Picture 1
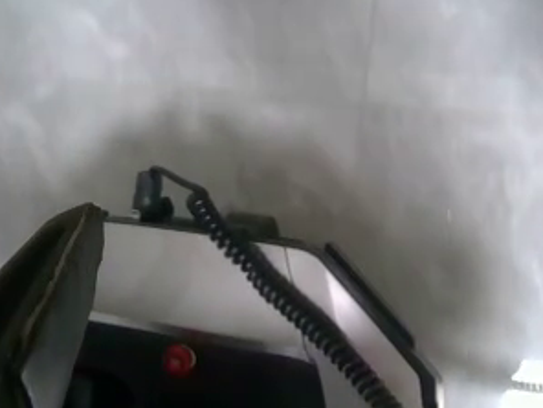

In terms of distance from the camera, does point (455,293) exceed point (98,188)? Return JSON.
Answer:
{"result": false}
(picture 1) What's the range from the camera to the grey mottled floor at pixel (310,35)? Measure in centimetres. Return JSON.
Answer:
{"result_cm": 71.9}
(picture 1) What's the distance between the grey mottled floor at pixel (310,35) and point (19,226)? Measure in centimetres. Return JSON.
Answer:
{"result_cm": 48.4}
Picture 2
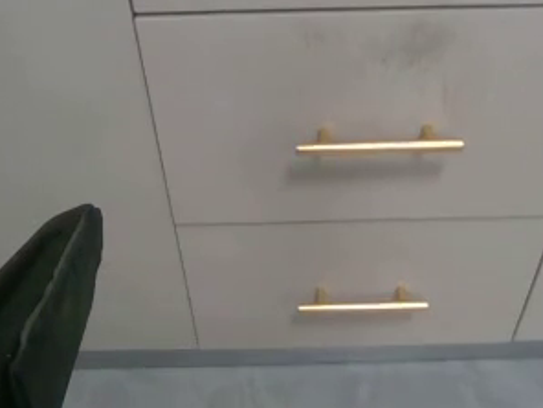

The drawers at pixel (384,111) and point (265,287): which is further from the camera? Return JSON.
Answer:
{"result": "point (265,287)"}
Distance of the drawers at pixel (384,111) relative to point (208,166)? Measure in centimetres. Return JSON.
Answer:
{"result_cm": 17.8}
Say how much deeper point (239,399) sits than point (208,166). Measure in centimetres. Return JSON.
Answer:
{"result_cm": 14.5}
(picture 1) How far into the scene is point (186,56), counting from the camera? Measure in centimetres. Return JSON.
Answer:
{"result_cm": 76.4}
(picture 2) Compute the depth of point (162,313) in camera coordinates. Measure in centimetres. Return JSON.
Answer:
{"result_cm": 76.7}
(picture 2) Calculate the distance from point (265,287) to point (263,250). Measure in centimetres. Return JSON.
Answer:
{"result_cm": 6.7}
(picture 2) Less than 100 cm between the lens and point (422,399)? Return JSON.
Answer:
{"result": true}
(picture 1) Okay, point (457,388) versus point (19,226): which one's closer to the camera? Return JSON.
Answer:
{"result": "point (457,388)"}
